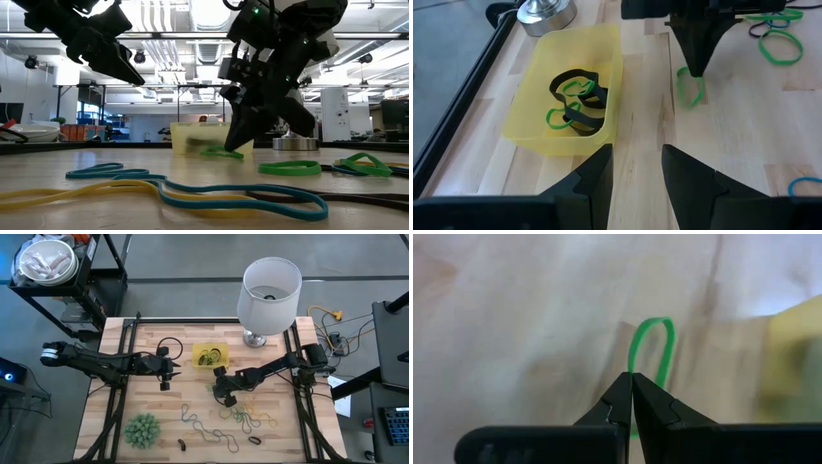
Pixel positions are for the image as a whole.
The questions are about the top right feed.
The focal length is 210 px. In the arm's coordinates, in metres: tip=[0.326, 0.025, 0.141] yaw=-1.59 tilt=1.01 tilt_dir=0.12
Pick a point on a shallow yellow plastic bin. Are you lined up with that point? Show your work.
Shallow yellow plastic bin: pixel (604, 76)
Going straight down, the gripper lands at: (656, 212)
Offset right in the picture ~ -0.062 m
Offset up in the picture ~ 0.203 m
Picture right, in the arm's axes = (cos(yaw), sin(yaw)) = (cos(-1.59), sin(-1.59)) = (-0.019, -1.000)
Picture up, in the arm's axes = (-sin(yaw), cos(yaw)) = (1.000, -0.019)
Move = offset right * picture right + offset up * picture up = -0.062 * (-0.019, -1.000) + 0.203 * (1.000, -0.019) = (0.204, 0.058) m
Target = tip + move = (0.326, 0.025) + (0.204, 0.058) = (0.530, 0.083) m
Distance to move = sqrt(0.204**2 + 0.058**2) = 0.212 m
Lined up (within 0.02 m)? 0.212 >= 0.02, so no
